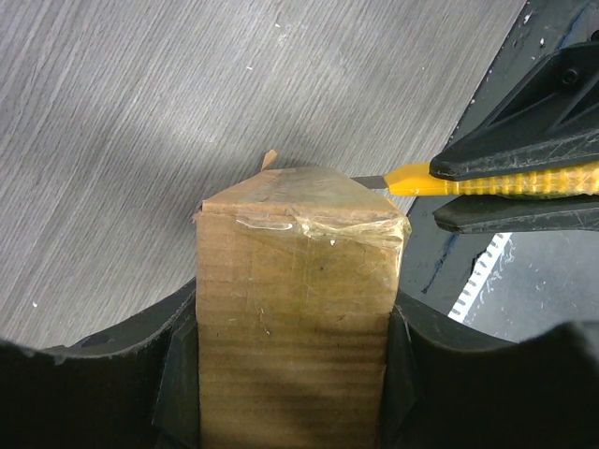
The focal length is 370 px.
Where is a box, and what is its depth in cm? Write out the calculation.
Pixel: (300, 247)
Endpoints: (197, 308), (391, 308)
Apparent size = 391 - 197 = 194 px
Actual size ≈ 4.9 cm
Distance from the camera = focal length × actual size / apparent size = 370 × 4.9 / 194 = 9.3 cm
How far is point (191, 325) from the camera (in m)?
0.089
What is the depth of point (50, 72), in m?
0.205
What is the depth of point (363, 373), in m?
0.094
